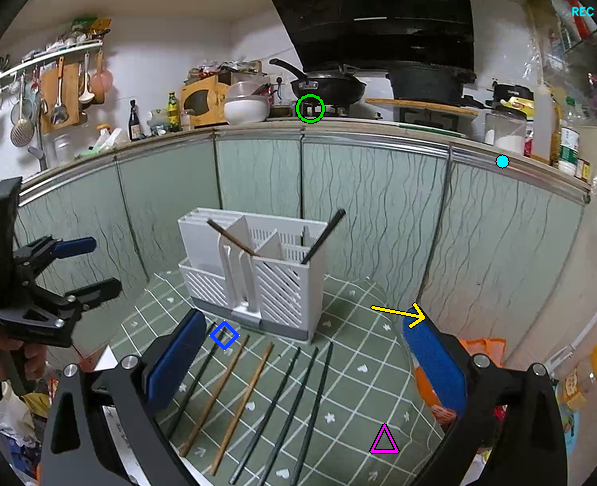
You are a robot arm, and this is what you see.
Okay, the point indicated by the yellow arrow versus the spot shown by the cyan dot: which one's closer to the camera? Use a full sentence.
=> From the camera's viewpoint, the closer of the point indicated by the yellow arrow and the spot shown by the cyan dot is the point indicated by the yellow arrow.
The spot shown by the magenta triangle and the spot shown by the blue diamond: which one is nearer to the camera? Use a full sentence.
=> Comparing the spot shown by the magenta triangle with the spot shown by the blue diamond, the nearer to the camera is the spot shown by the magenta triangle.
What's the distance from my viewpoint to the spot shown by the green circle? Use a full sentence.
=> Seen from the camera, the spot shown by the green circle lies at a depth of 0.991 metres.
